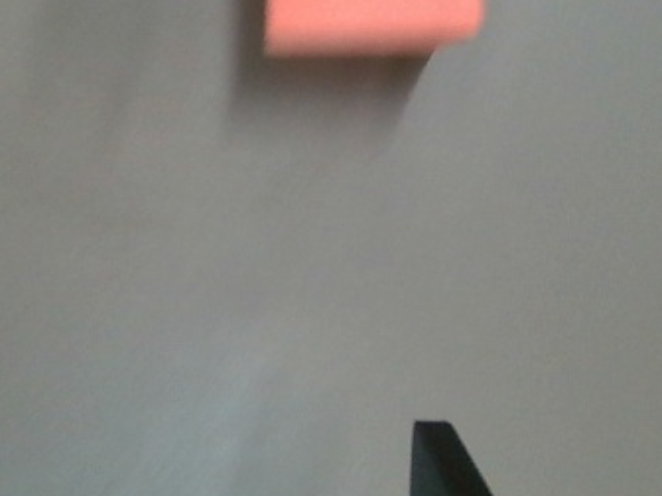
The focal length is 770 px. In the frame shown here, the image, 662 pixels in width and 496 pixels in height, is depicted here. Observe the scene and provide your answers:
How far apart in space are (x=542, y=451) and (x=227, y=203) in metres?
0.15

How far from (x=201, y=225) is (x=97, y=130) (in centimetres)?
5.2

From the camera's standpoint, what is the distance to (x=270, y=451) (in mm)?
300

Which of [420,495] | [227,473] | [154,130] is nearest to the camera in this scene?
[420,495]

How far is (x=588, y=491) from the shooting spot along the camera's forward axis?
0.32 m

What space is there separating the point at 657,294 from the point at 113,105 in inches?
8.52

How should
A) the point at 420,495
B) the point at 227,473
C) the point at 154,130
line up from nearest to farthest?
the point at 420,495 → the point at 154,130 → the point at 227,473

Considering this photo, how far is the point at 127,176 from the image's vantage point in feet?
0.91

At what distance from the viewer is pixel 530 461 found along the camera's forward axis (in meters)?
0.31

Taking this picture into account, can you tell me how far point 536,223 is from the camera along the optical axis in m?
0.30

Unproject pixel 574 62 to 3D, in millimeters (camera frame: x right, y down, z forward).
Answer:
(89, -69, 289)

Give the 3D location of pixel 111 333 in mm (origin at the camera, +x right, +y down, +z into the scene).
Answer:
(-83, 32, 286)

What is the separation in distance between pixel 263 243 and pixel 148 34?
3.47 inches

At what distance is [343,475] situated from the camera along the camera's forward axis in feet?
1.00

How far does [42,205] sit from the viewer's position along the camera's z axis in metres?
0.28

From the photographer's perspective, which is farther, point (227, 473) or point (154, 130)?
point (227, 473)

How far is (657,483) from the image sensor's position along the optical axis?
12.57 inches

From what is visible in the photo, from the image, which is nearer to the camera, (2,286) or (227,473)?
(2,286)

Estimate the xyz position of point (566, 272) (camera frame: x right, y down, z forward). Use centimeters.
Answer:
(8.7, 0.8, 30.2)

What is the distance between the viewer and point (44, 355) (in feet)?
0.93

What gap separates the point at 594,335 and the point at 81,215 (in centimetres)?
19.9

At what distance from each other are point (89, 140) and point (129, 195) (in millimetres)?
25
